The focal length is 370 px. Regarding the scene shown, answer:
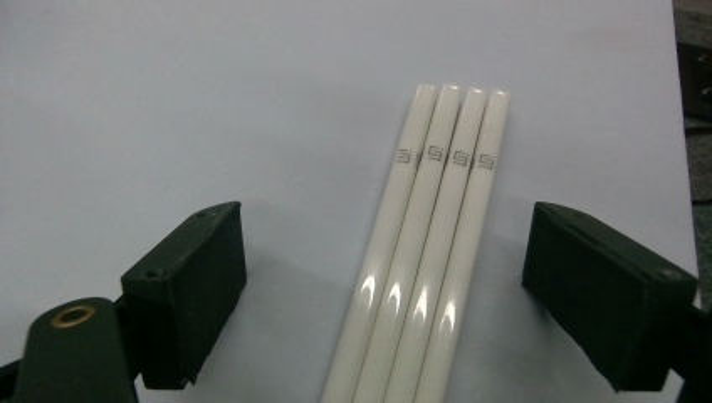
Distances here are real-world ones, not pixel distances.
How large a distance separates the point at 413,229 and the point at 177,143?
3.31 inches

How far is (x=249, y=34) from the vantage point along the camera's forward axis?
148mm

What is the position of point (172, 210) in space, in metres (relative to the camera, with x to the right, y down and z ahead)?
(-0.056, 0.003, 0.111)

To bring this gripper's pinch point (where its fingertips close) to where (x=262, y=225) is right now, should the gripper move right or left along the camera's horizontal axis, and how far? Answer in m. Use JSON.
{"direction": "left", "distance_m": 0.036}

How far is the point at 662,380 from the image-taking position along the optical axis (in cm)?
6.3

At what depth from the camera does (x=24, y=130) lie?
127mm

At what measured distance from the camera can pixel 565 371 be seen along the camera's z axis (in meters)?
0.090

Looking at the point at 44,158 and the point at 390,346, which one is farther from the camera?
the point at 44,158

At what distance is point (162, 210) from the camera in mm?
112

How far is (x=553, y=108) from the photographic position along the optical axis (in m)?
0.130

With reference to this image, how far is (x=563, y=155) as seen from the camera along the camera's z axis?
0.121 metres

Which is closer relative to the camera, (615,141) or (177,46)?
(615,141)

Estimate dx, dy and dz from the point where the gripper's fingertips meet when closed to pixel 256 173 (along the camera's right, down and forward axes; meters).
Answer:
(-0.041, -0.015, 0.005)

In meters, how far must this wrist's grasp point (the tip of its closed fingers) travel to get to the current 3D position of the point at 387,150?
0.025

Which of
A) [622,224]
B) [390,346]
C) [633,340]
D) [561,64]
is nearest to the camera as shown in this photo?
[633,340]

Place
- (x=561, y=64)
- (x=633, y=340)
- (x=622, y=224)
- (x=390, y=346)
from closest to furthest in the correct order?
(x=633, y=340)
(x=390, y=346)
(x=622, y=224)
(x=561, y=64)

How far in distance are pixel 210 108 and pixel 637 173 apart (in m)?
0.146

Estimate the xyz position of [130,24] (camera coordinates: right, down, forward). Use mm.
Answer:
(-94, -74, 152)

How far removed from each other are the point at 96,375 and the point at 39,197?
10.1 cm

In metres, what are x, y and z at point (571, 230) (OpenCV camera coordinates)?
(0.045, 0.006, 0.076)

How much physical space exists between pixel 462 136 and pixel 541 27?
0.075 metres

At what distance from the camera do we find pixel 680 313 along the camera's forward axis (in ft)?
0.196

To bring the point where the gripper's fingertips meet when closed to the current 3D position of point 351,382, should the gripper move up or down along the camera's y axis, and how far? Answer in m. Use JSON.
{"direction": "down", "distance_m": 0.036}

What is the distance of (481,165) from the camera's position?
0.111 m

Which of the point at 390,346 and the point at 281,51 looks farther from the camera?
the point at 281,51

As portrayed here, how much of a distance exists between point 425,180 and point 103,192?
0.331 feet

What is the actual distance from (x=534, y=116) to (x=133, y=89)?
14.6 centimetres
